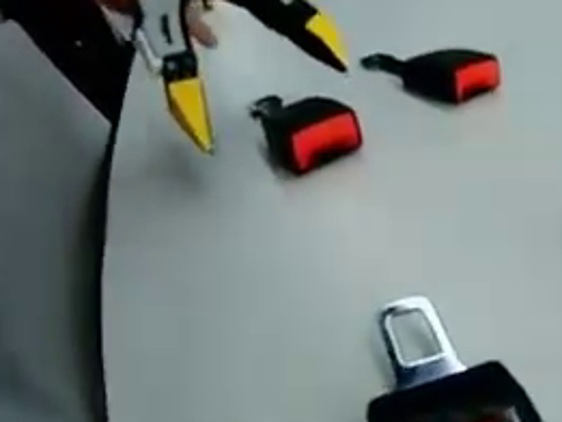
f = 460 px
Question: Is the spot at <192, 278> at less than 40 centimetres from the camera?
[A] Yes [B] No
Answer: [A] Yes

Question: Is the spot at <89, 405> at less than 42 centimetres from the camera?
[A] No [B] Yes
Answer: [B] Yes

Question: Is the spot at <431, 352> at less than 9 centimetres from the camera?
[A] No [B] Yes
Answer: [A] No

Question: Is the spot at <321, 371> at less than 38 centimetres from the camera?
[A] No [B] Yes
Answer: [B] Yes

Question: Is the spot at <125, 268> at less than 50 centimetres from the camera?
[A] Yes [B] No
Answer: [A] Yes

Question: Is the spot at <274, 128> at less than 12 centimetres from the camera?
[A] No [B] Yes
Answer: [A] No

